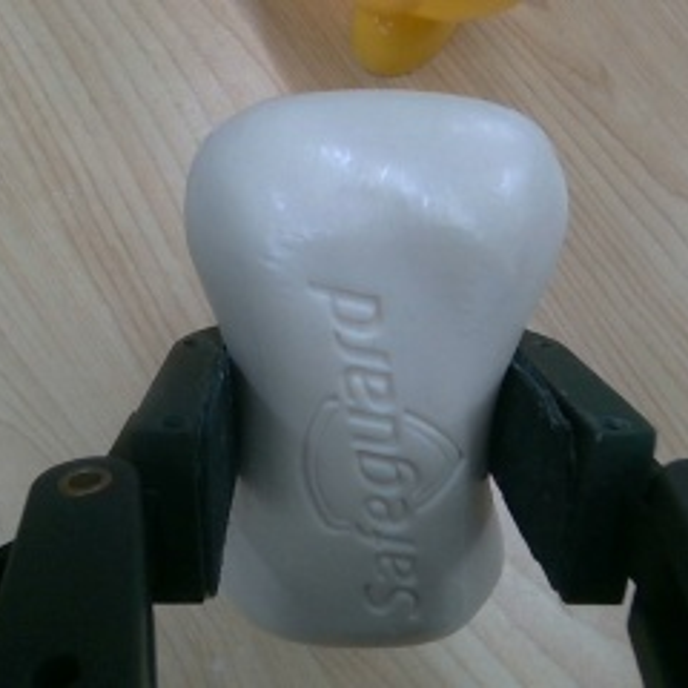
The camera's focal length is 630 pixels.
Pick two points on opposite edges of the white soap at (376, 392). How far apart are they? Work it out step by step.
Actual size: about 7.4 cm
Edge pixels: (376, 93), (376, 643)
Size in pixels = 643 - 93 = 550 px
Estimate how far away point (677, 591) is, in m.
0.064
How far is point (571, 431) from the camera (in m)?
0.074
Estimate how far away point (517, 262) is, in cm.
7.6
